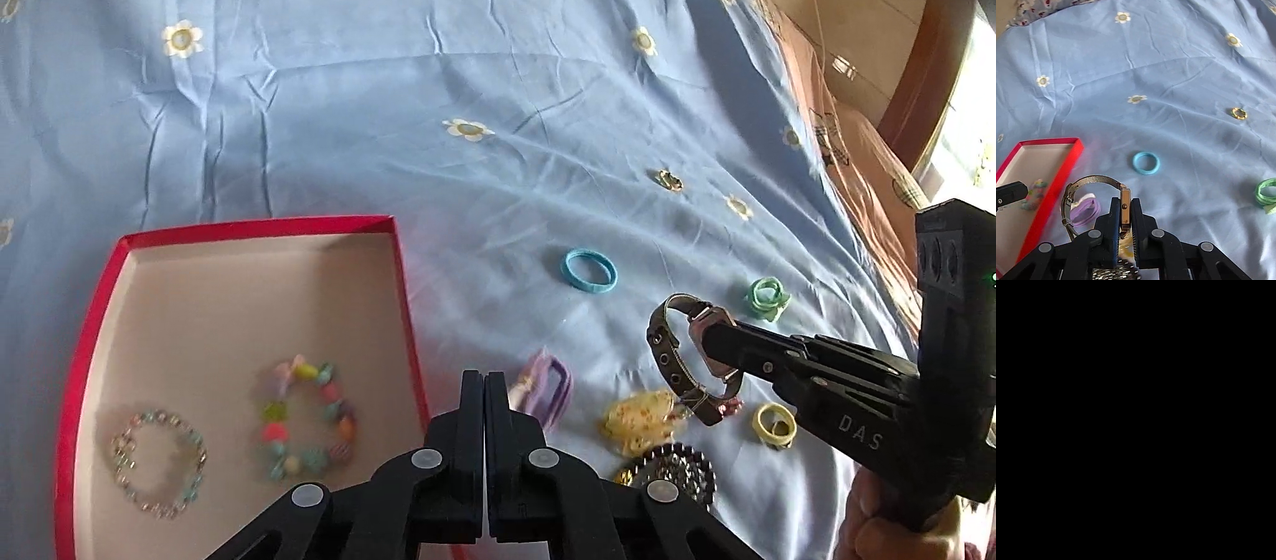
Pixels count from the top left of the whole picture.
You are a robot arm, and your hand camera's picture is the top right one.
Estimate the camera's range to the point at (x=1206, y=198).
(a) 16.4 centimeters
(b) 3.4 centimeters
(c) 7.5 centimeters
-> a
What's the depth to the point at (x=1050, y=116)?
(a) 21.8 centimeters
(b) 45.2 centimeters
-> b
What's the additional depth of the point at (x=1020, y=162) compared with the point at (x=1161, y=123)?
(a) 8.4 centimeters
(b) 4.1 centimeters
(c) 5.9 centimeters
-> b
